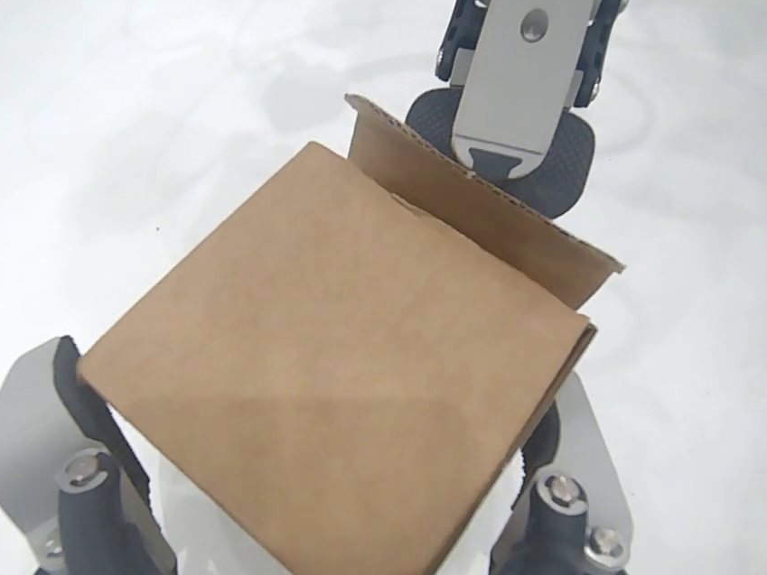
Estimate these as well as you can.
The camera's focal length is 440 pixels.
### How wide does the carton measure (mm)? Number only.
85

